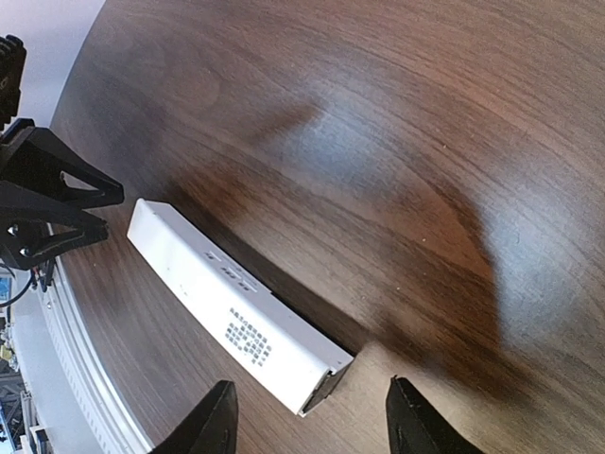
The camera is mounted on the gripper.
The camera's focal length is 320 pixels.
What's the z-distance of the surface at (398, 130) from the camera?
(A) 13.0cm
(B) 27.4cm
A
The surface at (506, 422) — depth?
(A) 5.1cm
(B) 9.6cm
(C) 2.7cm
B
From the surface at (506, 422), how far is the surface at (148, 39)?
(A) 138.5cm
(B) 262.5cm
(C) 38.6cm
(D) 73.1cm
C
